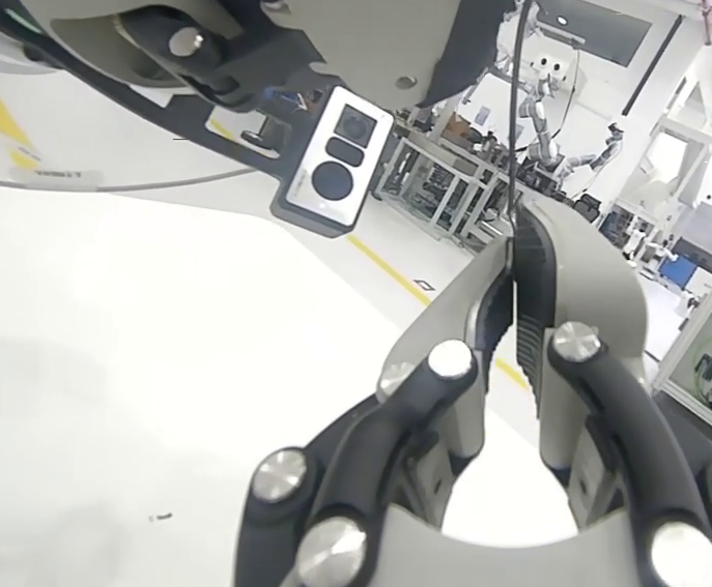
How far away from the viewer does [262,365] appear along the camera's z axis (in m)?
0.537

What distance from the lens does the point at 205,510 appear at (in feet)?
1.252

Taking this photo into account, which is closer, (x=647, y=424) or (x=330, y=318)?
(x=647, y=424)

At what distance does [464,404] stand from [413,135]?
4.579 m

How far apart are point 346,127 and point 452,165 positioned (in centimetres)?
423.7

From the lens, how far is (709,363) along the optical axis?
2.607 meters

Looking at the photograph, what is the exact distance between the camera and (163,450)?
1.358ft

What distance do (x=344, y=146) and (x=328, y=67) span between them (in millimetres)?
102

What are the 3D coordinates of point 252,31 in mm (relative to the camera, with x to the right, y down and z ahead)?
(-25, -67, 124)

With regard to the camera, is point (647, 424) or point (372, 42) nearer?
point (647, 424)

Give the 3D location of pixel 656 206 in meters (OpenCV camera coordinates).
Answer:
(4.520, -1.287, 5.987)

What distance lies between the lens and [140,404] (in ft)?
1.460

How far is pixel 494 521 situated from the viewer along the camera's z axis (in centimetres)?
45.2

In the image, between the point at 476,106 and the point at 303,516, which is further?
the point at 476,106

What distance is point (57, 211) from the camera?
0.650 m

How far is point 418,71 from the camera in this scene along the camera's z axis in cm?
12.3

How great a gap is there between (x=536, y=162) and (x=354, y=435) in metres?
4.465
